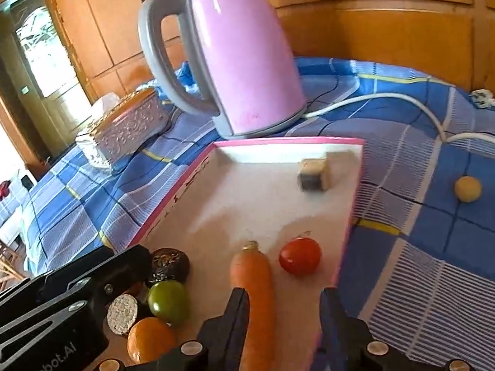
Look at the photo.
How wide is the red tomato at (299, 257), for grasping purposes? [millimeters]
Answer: Approx. 30 mm.
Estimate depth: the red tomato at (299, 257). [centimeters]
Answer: Approx. 19 cm.
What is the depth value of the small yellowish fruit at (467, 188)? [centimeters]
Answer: Approx. 21 cm.
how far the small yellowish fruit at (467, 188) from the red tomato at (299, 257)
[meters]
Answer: Approx. 0.17 m.
